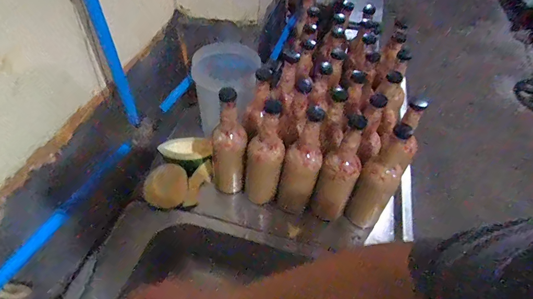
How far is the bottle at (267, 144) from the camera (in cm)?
69.8
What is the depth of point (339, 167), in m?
0.652
